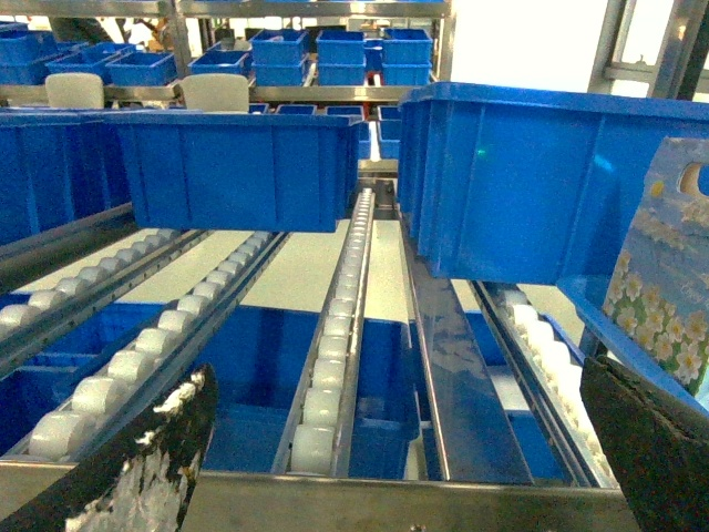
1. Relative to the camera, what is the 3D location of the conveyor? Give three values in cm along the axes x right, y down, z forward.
-2.2, 6.6, 32.1
